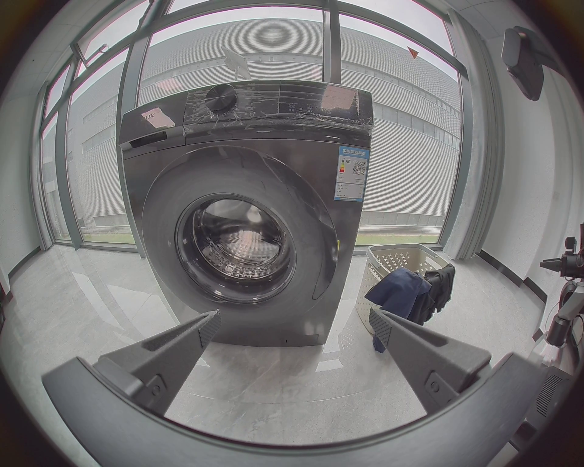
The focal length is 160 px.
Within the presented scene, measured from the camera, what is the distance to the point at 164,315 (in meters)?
0.62

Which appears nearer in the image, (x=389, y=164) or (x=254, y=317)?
(x=254, y=317)

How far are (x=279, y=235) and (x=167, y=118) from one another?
349 millimetres

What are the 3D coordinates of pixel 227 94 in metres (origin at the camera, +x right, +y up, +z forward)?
(-0.116, 0.251, 0.216)

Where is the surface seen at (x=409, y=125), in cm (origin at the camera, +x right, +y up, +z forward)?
(92.9, 84.6, 91.1)

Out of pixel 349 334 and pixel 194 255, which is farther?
pixel 349 334

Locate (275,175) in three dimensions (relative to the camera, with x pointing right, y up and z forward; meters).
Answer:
(-0.028, 0.100, 0.264)

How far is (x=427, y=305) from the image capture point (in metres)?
0.47

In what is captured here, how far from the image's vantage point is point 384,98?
828mm

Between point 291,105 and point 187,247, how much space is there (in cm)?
39.9

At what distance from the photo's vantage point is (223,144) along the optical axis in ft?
0.85

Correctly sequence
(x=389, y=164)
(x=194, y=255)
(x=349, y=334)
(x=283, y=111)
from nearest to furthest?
(x=283, y=111)
(x=194, y=255)
(x=349, y=334)
(x=389, y=164)

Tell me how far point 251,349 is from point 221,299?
322 mm

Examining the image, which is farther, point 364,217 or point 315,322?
point 364,217

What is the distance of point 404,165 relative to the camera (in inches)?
41.34

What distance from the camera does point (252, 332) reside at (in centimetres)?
49.9

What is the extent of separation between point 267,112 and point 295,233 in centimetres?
23.8

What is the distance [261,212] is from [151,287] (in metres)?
1.03

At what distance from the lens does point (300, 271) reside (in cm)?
36.0

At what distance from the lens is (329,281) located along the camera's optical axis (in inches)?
13.98

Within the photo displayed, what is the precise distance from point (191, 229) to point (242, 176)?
202 millimetres

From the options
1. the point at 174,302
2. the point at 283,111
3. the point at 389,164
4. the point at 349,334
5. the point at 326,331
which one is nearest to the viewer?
the point at 283,111

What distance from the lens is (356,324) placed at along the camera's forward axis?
26.26 inches
